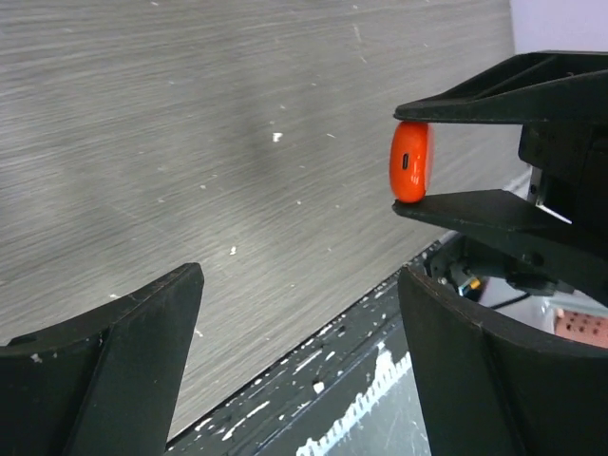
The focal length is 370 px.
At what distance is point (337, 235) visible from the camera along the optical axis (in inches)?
14.99

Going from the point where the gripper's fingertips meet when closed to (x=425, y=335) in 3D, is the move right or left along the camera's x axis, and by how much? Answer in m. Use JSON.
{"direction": "right", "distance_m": 0.040}

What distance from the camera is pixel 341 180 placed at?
0.379 m

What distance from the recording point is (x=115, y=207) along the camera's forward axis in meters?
0.250

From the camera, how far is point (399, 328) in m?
0.451

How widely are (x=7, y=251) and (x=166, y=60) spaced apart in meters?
0.161

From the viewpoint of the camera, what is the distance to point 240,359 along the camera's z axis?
0.319 metres

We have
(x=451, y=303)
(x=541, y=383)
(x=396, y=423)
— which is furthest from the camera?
(x=396, y=423)

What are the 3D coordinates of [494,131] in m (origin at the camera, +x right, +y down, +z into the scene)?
(0.298, -0.153, 0.580)

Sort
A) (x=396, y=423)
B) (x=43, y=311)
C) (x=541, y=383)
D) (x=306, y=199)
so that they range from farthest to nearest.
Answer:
1. (x=396, y=423)
2. (x=306, y=199)
3. (x=43, y=311)
4. (x=541, y=383)

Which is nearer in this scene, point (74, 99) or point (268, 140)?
point (74, 99)

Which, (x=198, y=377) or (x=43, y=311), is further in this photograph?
(x=198, y=377)

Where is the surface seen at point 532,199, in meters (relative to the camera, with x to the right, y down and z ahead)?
(0.138, -0.018, 0.223)

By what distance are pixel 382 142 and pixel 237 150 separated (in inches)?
7.18

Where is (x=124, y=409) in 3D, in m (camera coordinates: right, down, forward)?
(-0.042, 0.042, 0.086)

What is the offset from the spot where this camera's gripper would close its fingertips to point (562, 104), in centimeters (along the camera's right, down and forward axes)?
(10.8, -6.8, 0.1)

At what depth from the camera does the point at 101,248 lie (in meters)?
0.246

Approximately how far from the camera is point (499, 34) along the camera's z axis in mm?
570

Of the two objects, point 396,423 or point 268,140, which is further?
point 396,423

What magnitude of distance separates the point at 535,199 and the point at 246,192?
0.682 ft

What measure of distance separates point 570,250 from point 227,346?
0.817ft

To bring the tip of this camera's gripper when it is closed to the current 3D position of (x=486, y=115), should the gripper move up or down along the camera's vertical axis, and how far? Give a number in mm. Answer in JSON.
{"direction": "up", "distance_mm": 69}

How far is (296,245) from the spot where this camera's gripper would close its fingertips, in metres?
0.199

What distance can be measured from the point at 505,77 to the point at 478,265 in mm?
360

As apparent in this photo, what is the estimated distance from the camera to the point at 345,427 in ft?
1.321

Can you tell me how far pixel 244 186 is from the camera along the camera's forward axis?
310mm

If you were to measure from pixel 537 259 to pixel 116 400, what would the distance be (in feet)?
0.617
